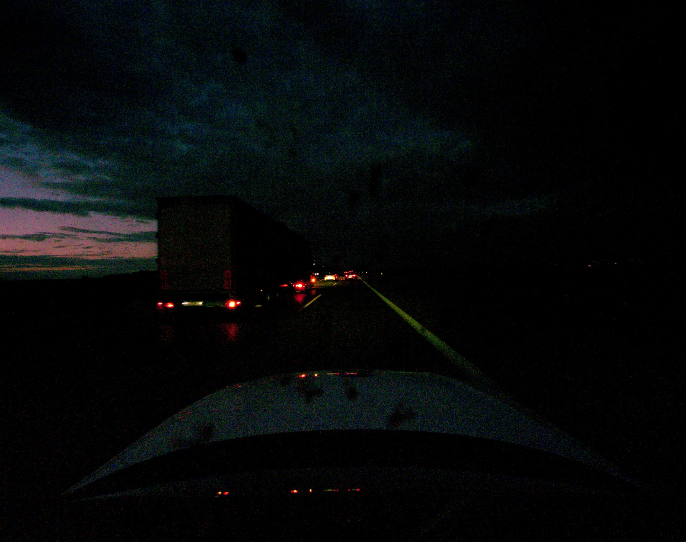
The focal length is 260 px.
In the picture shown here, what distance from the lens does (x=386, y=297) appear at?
1485cm

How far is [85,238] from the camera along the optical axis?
21.5ft

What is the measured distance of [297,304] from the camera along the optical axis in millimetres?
12529

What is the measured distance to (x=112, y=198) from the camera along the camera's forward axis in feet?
22.0

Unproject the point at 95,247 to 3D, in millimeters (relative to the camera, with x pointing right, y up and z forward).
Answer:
(-6121, 584, 6669)

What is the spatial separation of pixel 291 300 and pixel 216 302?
684 cm

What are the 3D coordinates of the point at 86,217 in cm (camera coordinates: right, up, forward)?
(-635, 130, 667)

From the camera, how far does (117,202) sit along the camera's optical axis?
22.7ft

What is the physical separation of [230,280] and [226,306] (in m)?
0.81

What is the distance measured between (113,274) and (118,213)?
61.3 inches

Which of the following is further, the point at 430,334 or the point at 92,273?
the point at 92,273

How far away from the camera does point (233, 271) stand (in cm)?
816

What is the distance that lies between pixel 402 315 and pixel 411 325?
1.69 metres

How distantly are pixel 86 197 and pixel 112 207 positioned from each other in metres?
0.60

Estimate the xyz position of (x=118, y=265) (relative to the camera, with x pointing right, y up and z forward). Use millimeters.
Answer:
(-5824, 132, 6972)

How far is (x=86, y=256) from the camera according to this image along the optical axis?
21.8ft

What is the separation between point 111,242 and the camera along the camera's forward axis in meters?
6.90

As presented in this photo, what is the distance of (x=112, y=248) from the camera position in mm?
7006

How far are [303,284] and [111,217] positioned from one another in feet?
44.4

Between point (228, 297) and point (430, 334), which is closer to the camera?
point (430, 334)
